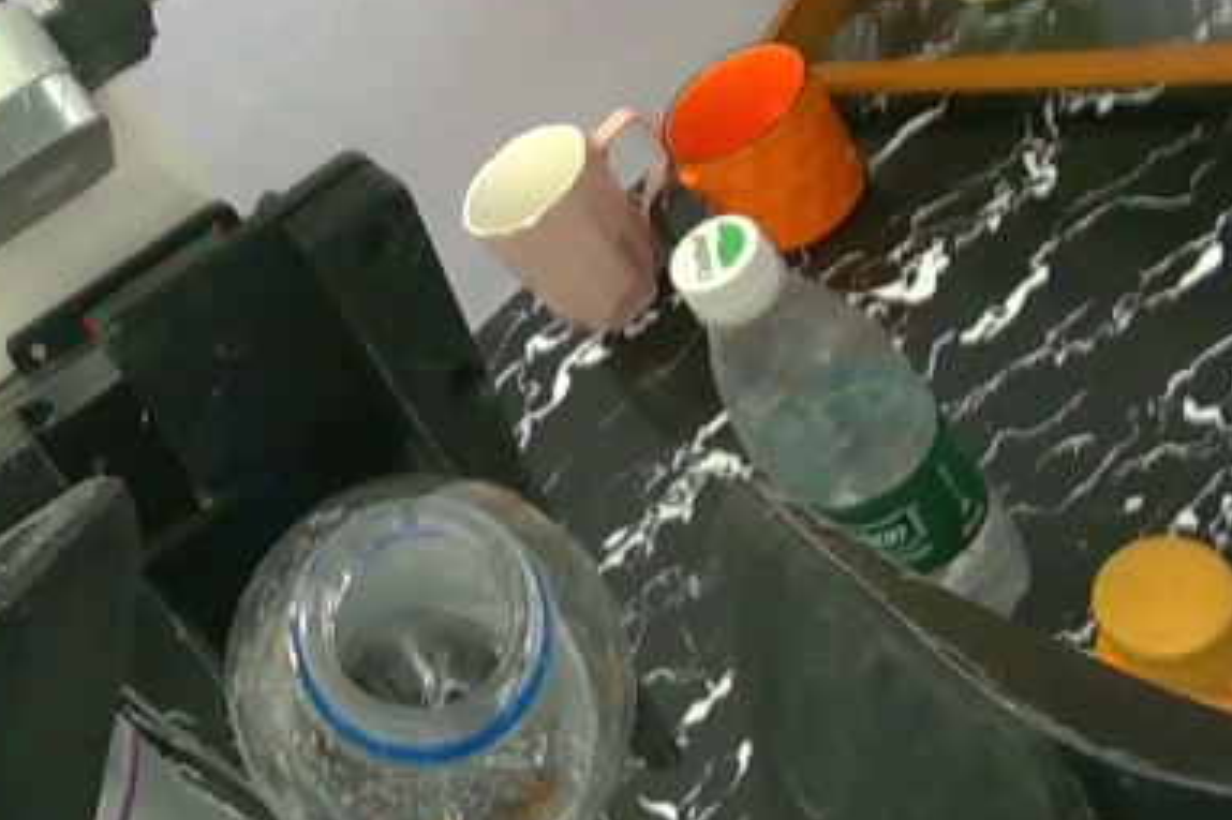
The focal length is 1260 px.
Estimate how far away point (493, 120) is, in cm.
86.0
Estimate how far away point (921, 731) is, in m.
0.078
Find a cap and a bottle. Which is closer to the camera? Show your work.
Cap: at (728, 271), depth ≈ 39.4 cm
Bottle: at (1185, 622), depth ≈ 35.3 cm
Depths: 35.3 < 39.4
Closer: bottle
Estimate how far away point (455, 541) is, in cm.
17.6
